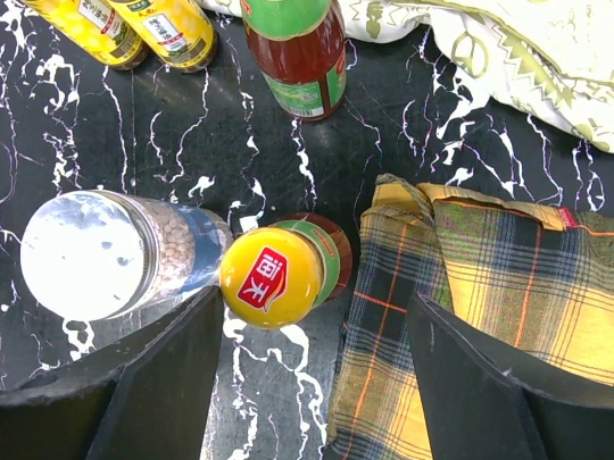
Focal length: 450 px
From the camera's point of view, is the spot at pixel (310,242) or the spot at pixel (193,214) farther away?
spot at pixel (193,214)
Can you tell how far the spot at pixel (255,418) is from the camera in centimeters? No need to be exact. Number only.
33
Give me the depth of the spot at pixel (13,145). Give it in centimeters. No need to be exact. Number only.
36
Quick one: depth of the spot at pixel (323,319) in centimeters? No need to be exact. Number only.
33
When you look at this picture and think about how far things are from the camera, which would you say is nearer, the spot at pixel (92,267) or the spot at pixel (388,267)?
spot at pixel (92,267)
